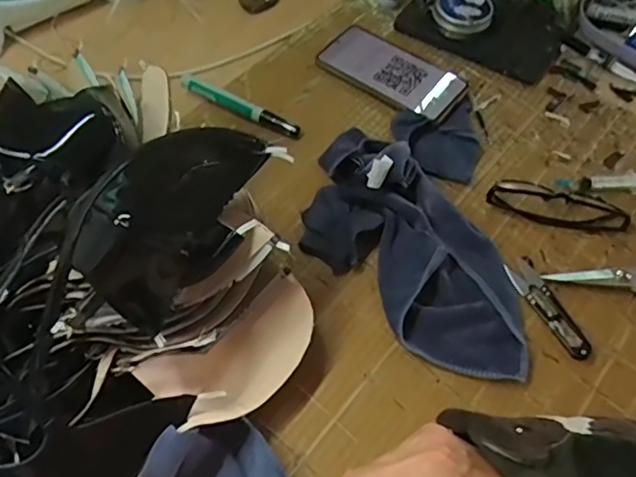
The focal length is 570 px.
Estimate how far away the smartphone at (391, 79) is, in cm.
63.2
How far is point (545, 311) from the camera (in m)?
0.491
